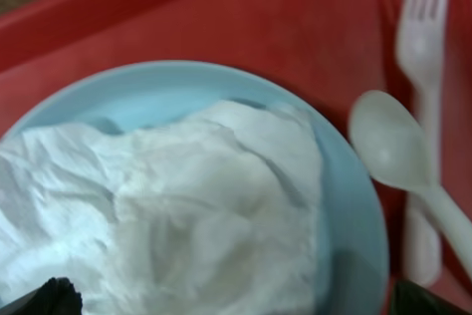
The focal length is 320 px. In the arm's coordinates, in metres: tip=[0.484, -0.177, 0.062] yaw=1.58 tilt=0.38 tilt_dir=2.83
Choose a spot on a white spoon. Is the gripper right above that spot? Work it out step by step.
White spoon: at (397, 145)
Spot straight below the gripper: (217, 241)
Gap right in the picture: about 0.082 m
Gap up in the picture: about 0.045 m
Picture right, in the arm's axes = (cos(yaw), sin(yaw)) = (cos(1.58), sin(1.58)) = (-0.009, 1.000)
Picture up, in the arm's axes = (-sin(yaw), cos(yaw)) = (-1.000, -0.009)
Move = gap right * picture right + gap up * picture up = 0.082 * (-0.009, 1.000) + 0.045 * (-1.000, -0.009) = (-0.046, 0.082) m
New position = tip + move = (0.484, -0.177) + (-0.046, 0.082) = (0.438, -0.095) m
Distance to move = sqrt((-0.046)^2 + 0.082^2) = 0.094 m
Lined up (within 0.02 m)? 0.094 >= 0.02, so no
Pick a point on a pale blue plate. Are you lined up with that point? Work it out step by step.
Pale blue plate: at (353, 229)
Spot straight below the gripper: (217, 241)
Gap right in the picture: about 0.065 m
Gap up in the picture: about 0.004 m
Picture right, in the arm's axes = (cos(yaw), sin(yaw)) = (cos(1.58), sin(1.58)) = (-0.009, 1.000)
Picture up, in the arm's axes = (-sin(yaw), cos(yaw)) = (-1.000, -0.009)
Move = gap right * picture right + gap up * picture up = 0.065 * (-0.009, 1.000) + 0.004 * (-1.000, -0.009) = (-0.005, 0.065) m
New position = tip + move = (0.484, -0.177) + (-0.005, 0.065) = (0.479, -0.112) m
Distance to move = sqrt((-0.005)^2 + 0.065^2) = 0.065 m
Lined up (within 0.02 m)? 0.065 >= 0.02, so no
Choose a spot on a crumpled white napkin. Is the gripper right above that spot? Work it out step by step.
Crumpled white napkin: at (164, 219)
Spot straight below the gripper: (217, 241)
Gap right in the picture: about -0.024 m
Gap up in the picture: about 0.011 m
Picture right, in the arm's axes = (cos(yaw), sin(yaw)) = (cos(1.58), sin(1.58)) = (-0.009, 1.000)
Picture up, in the arm's axes = (-sin(yaw), cos(yaw)) = (-1.000, -0.009)
Move = gap right * picture right + gap up * picture up = -0.024 * (-0.009, 1.000) + 0.011 * (-1.000, -0.009) = (-0.011, -0.024) m
New position = tip + move = (0.484, -0.177) + (-0.011, -0.024) = (0.473, -0.201) m
Distance to move = sqrt((-0.011)^2 + (-0.024)^2) = 0.026 m
Lined up (within 0.02 m)? 0.026 >= 0.02, so no
